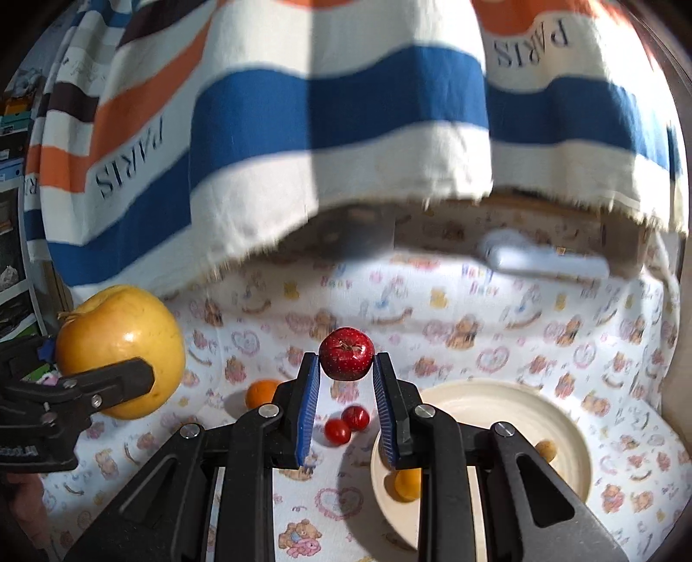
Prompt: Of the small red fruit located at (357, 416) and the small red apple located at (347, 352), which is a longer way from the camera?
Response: Between the small red fruit located at (357, 416) and the small red apple located at (347, 352), the object deeper in the scene is the small red fruit.

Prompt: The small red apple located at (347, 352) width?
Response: Measured across, the small red apple located at (347, 352) comes to 2.5 cm.

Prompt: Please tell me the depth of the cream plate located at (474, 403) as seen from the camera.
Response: From the lens, the cream plate located at (474, 403) is about 22.4 cm away.

